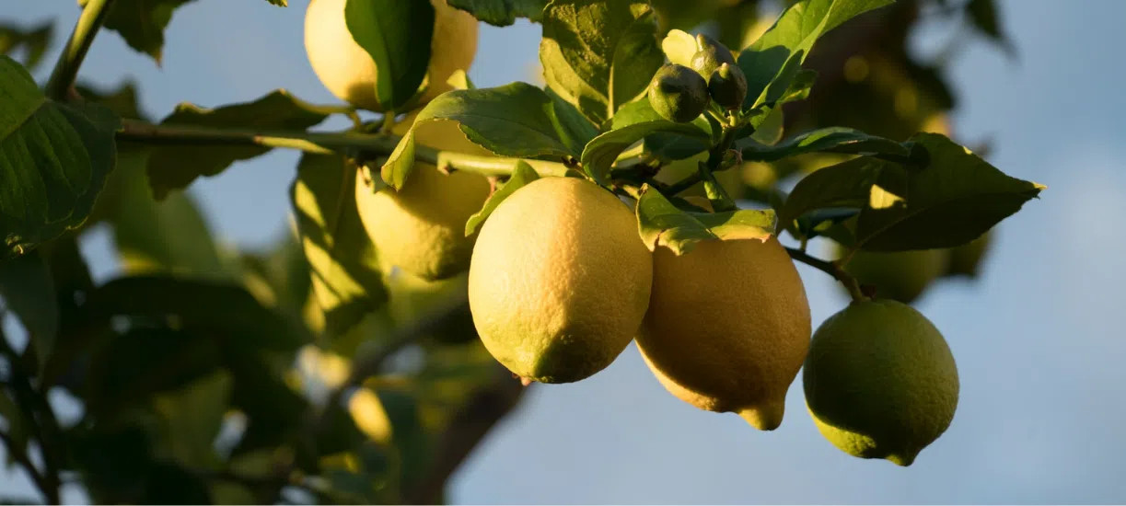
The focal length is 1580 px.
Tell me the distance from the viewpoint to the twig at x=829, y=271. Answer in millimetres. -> About 683 millimetres.
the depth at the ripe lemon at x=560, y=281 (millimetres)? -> About 578 millimetres from the camera.
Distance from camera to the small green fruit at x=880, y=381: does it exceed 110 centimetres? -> No.
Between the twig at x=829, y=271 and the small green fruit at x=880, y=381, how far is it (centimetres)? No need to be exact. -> roughly 6 centimetres
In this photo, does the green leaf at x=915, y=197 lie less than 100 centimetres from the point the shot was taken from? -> Yes.
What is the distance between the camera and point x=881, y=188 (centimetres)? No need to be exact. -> Close to 68 centimetres.
